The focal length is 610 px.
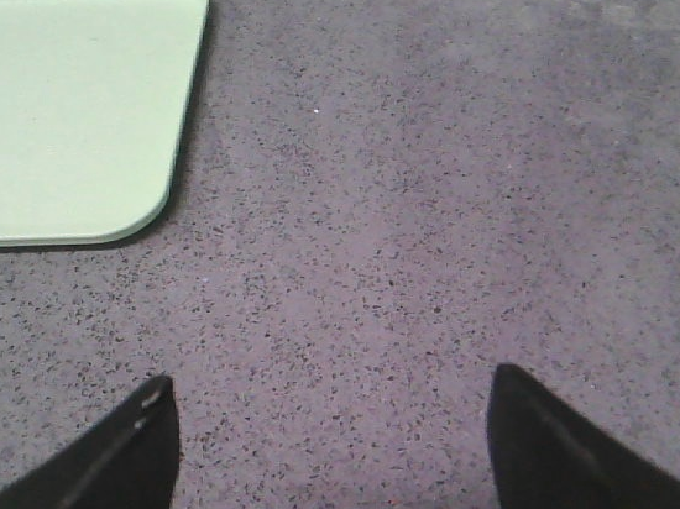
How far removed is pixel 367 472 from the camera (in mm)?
245

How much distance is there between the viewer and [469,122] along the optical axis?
37.8cm

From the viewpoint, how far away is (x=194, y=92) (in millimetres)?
406

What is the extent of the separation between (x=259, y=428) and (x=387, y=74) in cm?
25.8

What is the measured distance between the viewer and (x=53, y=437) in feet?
0.84

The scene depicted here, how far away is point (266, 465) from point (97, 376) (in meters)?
0.09

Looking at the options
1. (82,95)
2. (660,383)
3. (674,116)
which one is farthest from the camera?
(82,95)

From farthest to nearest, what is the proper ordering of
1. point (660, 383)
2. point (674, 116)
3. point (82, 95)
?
point (82, 95) → point (674, 116) → point (660, 383)

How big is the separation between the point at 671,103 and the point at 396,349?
9.82 inches

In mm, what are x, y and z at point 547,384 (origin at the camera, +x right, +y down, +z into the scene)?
(90, 56, 267)

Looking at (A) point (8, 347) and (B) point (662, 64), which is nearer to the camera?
(A) point (8, 347)

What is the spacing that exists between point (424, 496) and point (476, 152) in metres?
0.20

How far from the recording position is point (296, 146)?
0.37m

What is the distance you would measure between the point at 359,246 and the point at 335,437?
10.3 cm

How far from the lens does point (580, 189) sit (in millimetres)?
339

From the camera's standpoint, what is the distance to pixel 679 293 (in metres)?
0.29

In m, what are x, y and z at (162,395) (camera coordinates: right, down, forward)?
(-0.030, 0.024, 0.101)

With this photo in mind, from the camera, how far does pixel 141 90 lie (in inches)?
15.91

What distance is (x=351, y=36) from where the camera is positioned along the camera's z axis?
1.453 feet

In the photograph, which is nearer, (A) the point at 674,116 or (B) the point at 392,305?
(B) the point at 392,305

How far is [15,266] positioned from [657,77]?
402mm

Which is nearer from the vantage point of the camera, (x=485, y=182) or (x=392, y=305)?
(x=392, y=305)

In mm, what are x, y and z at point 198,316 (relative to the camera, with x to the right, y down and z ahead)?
(-68, 30, 293)
